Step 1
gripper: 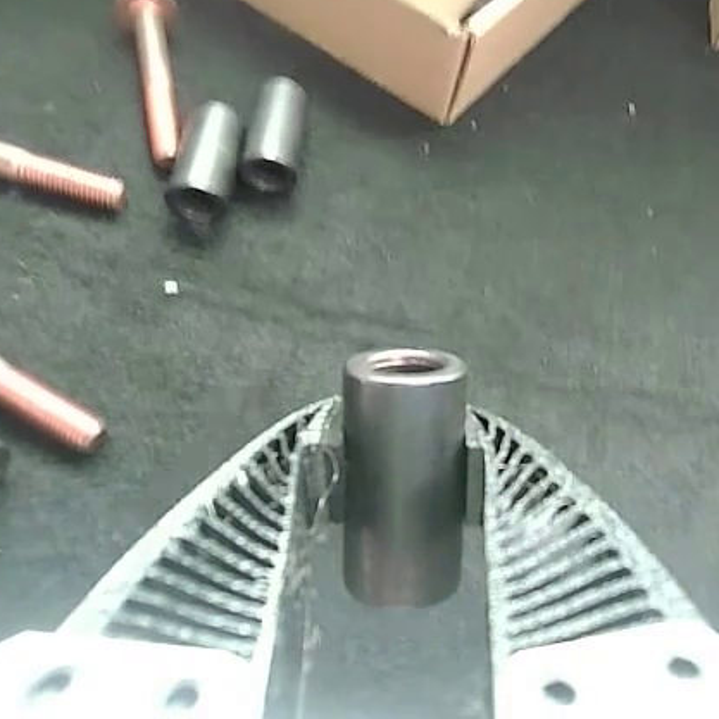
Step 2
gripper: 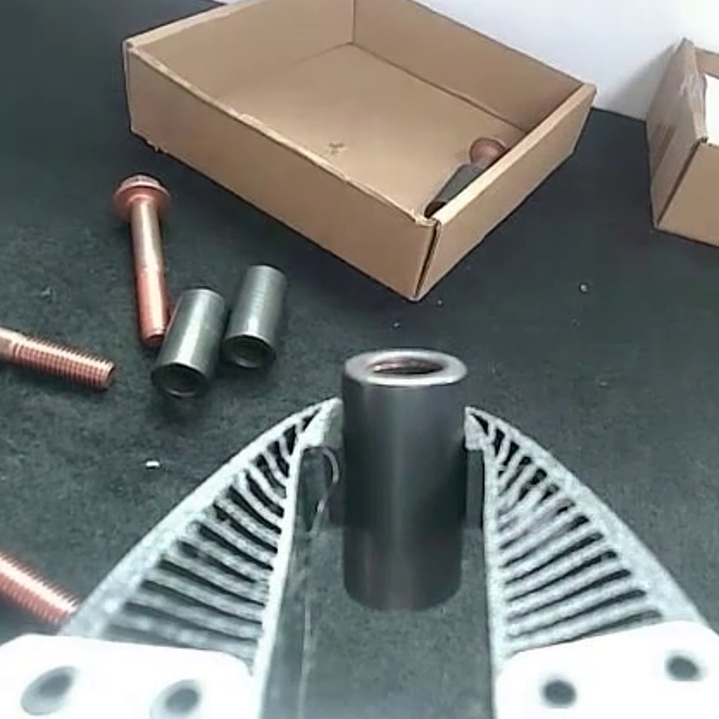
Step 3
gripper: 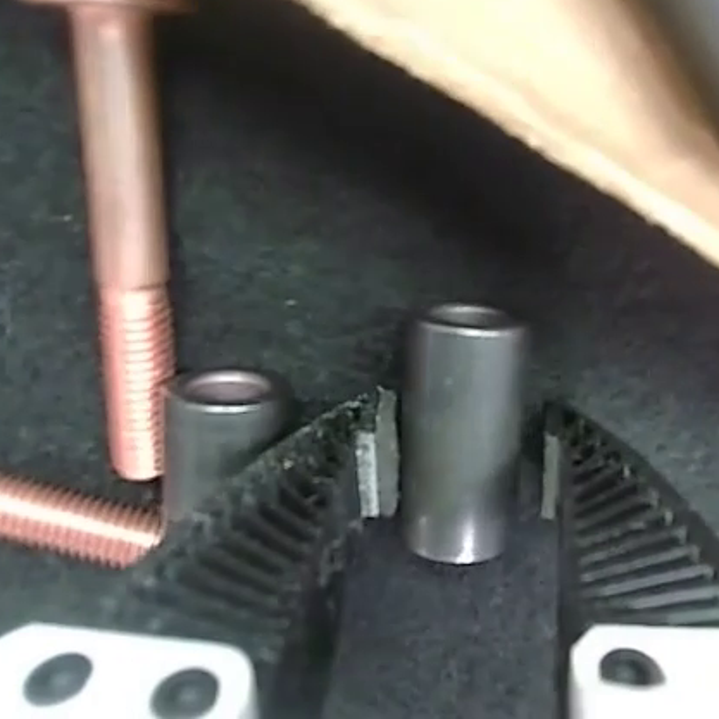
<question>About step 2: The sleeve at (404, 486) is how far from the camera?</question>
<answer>11.7 centimetres.</answer>
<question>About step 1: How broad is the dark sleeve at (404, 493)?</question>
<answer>1.9 centimetres.</answer>
